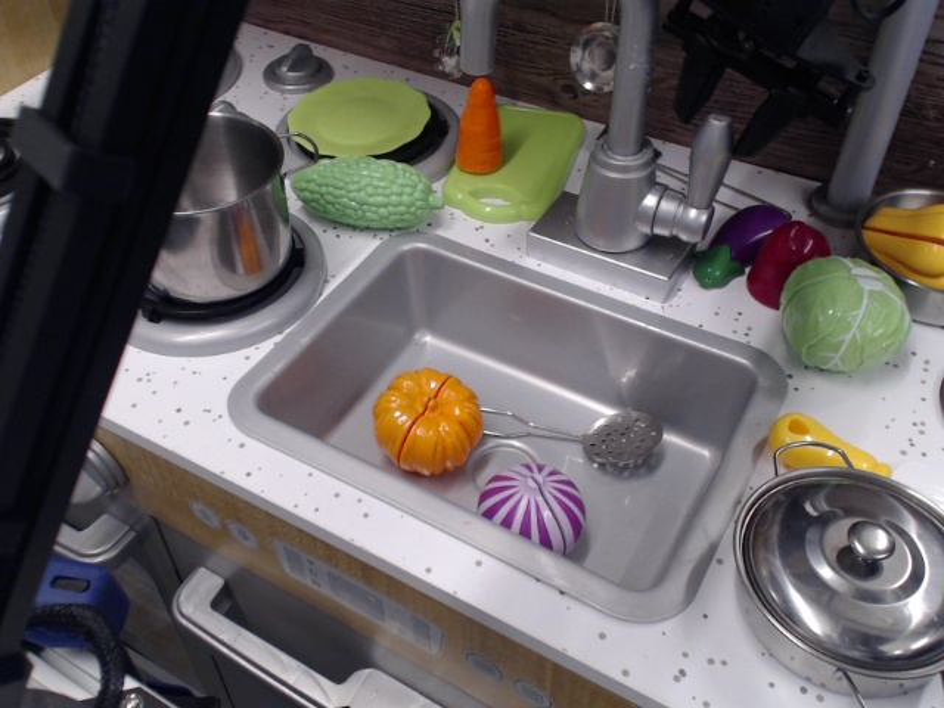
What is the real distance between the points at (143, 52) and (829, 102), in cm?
36.9
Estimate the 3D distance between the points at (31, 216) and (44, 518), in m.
0.063
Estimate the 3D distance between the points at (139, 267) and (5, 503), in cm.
5.3
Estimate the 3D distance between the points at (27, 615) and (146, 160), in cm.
10.5
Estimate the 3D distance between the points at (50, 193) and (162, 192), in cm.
1.9
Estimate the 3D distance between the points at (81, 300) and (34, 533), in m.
0.054
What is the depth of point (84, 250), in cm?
15.9
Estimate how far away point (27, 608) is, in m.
0.193
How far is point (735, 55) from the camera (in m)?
0.441
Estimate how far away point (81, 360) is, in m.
0.170
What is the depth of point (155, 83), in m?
0.153
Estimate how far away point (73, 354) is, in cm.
16.8
